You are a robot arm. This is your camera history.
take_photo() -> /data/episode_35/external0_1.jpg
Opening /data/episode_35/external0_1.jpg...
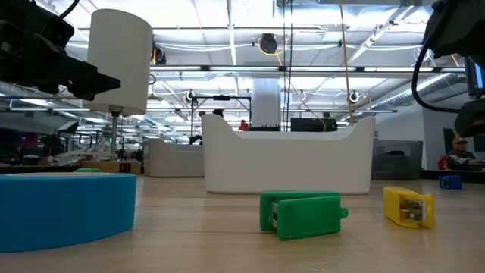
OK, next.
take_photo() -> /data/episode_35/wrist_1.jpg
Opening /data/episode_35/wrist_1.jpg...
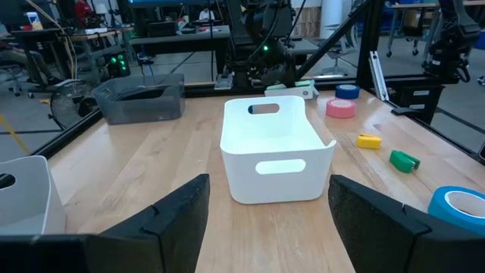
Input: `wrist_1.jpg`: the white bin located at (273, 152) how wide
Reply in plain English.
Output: The white bin located at (273, 152): about 131 mm.
